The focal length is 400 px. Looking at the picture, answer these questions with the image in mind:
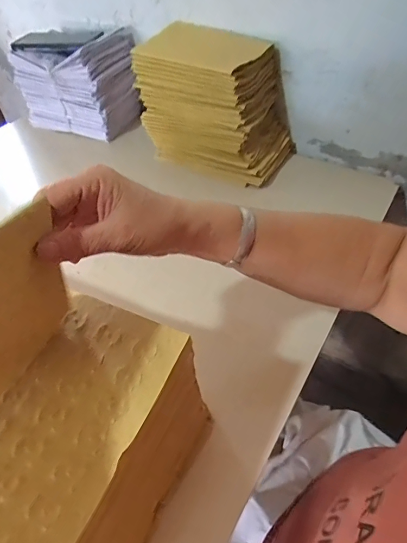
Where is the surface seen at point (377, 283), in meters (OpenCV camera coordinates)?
(0.166, 0.012, 0.382)

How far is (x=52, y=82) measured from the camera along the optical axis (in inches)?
30.34

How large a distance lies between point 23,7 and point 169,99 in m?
0.484

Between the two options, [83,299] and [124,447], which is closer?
[124,447]

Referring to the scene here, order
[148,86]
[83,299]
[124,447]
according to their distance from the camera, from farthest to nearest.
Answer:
[148,86]
[83,299]
[124,447]

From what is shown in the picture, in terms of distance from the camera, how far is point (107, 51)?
76.8 cm

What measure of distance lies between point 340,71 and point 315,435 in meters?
0.543

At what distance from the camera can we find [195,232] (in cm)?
32.1

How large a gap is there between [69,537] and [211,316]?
12.00 inches

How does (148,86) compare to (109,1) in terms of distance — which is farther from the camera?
(109,1)

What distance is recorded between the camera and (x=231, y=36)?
2.235 ft

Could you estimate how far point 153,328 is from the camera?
32.4 centimetres

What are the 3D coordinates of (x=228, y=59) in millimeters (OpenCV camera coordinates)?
(43, -369, 698)

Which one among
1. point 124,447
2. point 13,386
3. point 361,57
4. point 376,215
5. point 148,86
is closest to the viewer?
point 124,447

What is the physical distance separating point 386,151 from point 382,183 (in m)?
0.055

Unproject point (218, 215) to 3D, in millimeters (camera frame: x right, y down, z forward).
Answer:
(12, -46, 330)

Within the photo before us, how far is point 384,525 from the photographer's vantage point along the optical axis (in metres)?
0.259

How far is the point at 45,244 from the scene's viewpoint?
264mm

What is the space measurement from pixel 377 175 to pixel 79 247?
1.974 ft

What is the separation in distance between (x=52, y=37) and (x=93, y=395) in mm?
822

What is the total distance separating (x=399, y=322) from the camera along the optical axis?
388 mm

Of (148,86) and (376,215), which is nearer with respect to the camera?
(148,86)

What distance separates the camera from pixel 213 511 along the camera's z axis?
383 millimetres
